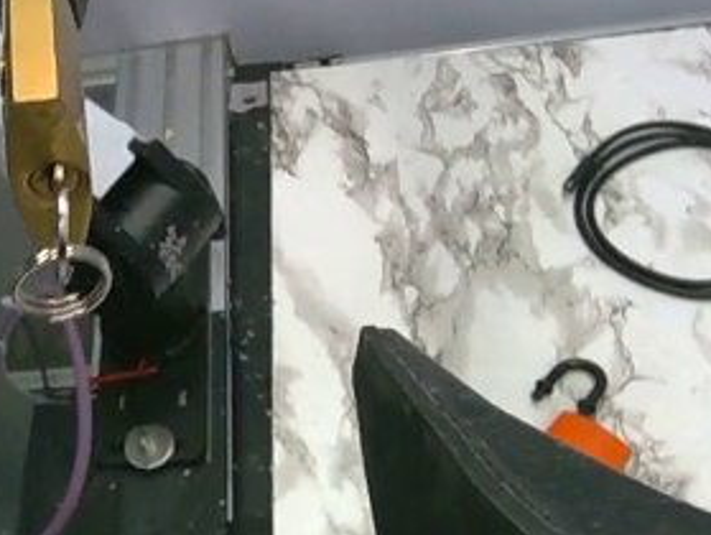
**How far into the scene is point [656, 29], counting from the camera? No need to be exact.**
31 inches.

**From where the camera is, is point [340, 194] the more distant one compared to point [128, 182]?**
Yes.

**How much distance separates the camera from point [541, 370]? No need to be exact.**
24 inches.

